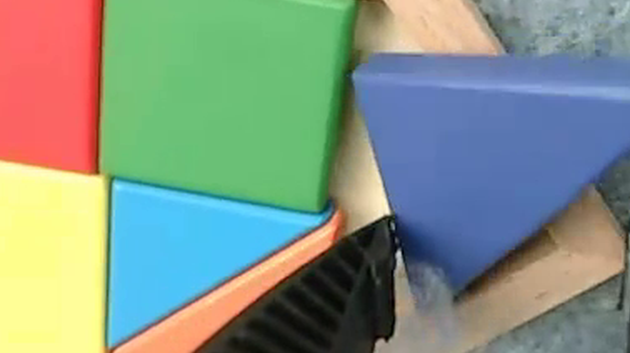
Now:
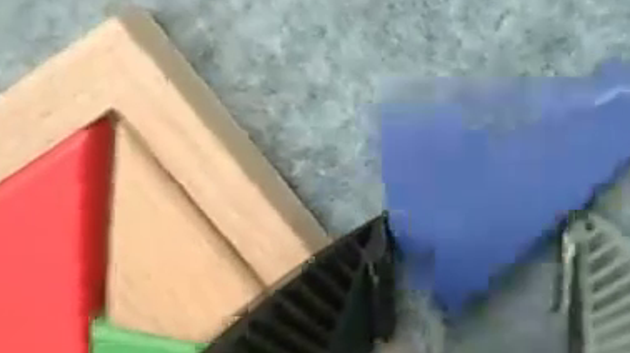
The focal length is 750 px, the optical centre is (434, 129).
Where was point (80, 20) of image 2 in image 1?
out of view
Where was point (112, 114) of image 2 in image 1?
out of view
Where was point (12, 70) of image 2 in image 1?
out of view
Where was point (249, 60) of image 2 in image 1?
out of view
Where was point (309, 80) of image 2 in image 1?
out of view
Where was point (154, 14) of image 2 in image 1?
out of view
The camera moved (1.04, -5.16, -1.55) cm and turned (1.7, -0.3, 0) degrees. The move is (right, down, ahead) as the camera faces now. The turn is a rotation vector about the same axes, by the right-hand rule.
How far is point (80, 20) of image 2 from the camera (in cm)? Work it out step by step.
Same point in image 1: out of view, so can't triangulate
Depth ~ 11.1 cm
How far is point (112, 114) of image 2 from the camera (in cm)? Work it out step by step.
Same point in image 1: out of view, so can't triangulate
Depth ~ 11.1 cm
